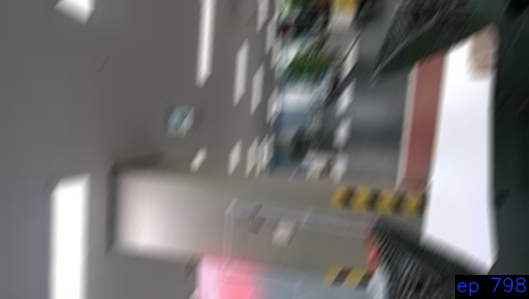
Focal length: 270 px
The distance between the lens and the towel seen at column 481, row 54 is 0.4 m.
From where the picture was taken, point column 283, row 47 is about 11.6 m away.
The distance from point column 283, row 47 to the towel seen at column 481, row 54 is 12.0 m.
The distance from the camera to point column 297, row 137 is 11.8 m.
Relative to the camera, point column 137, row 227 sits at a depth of 2.3 m.
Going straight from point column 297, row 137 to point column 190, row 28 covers 8.6 m.
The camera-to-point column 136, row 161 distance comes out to 2.7 m.
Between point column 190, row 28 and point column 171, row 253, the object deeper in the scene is point column 190, row 28.
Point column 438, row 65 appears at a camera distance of 2.4 m.
